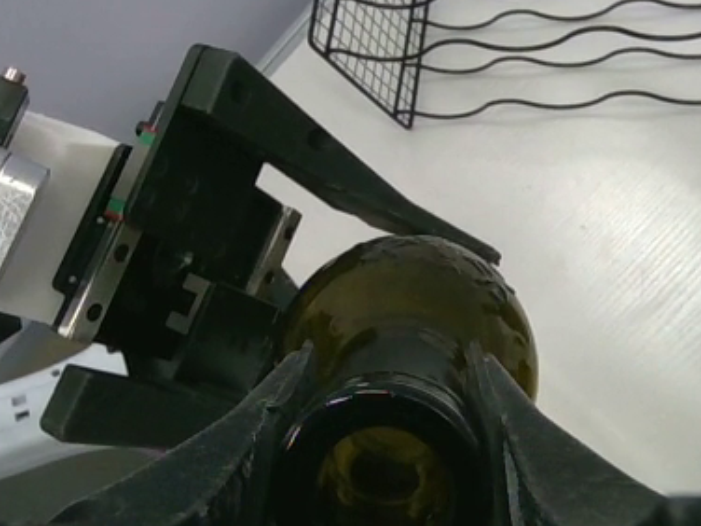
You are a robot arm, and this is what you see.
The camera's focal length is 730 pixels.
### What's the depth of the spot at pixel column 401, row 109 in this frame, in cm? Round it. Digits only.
62

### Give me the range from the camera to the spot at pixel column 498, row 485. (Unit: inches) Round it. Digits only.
4

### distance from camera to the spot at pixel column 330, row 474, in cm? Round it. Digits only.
11

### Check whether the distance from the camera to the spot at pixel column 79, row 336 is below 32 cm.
Yep

